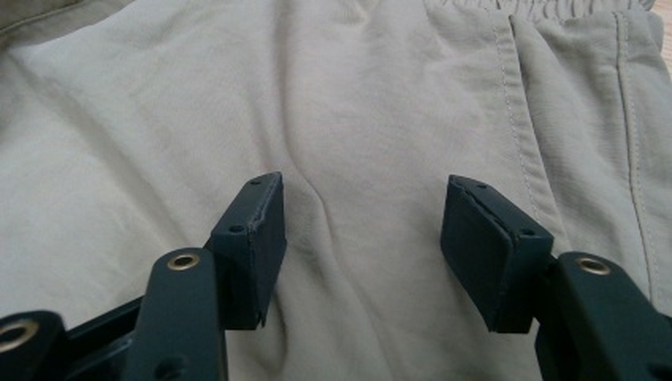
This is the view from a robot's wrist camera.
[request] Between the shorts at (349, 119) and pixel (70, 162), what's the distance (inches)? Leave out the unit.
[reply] 4.3
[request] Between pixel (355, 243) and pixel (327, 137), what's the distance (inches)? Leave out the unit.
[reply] 1.6
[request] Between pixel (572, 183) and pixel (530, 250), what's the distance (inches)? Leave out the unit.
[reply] 2.7
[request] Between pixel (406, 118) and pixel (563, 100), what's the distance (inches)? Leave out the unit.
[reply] 2.6
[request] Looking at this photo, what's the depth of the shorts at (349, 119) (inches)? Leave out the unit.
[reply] 5.3
